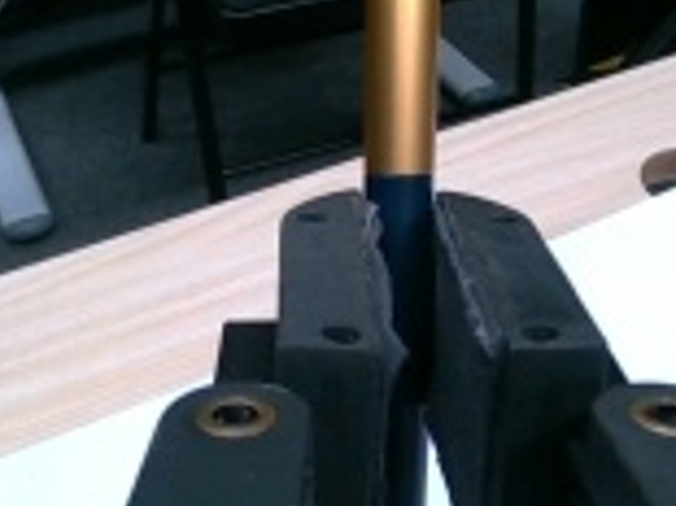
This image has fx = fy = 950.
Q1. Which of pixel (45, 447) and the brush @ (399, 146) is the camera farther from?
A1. Pixel (45, 447).

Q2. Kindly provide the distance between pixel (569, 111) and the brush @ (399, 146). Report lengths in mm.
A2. Approximately 340 mm.

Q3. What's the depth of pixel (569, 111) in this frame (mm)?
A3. Approximately 423 mm.

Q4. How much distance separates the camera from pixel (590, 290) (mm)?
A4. Approximately 308 mm.

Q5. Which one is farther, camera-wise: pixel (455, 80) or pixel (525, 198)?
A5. Pixel (455, 80).

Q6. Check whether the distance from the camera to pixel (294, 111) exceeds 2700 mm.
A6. No.

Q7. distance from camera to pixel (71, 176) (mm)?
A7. Approximately 1417 mm.

